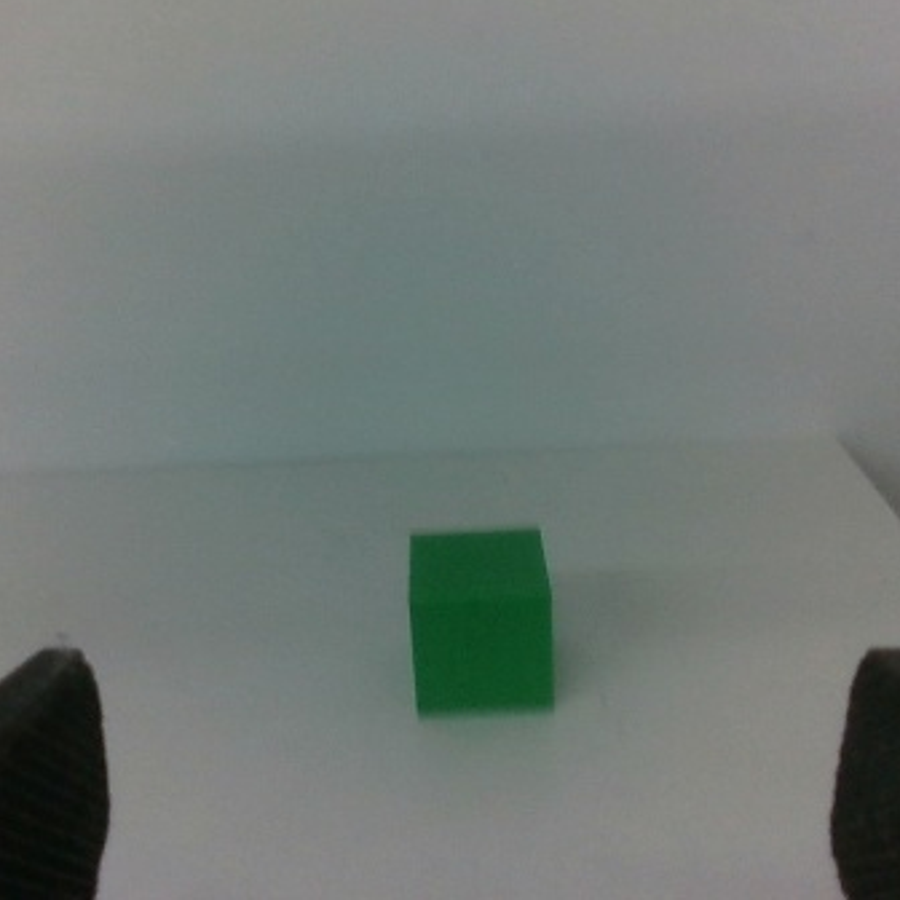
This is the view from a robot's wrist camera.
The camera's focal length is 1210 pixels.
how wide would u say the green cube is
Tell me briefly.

I'd put it at 0.049 metres.

